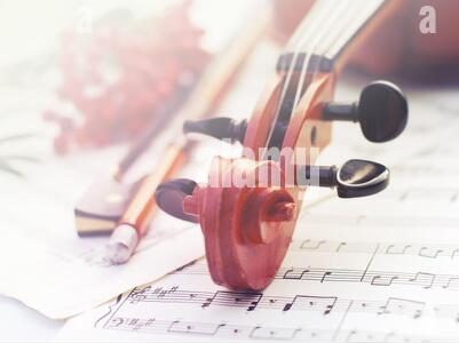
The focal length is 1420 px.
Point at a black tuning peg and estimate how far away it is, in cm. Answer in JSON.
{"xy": [347, 177], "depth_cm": 55.7}
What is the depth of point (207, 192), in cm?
53.4
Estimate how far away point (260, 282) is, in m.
0.571
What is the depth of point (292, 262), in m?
0.604
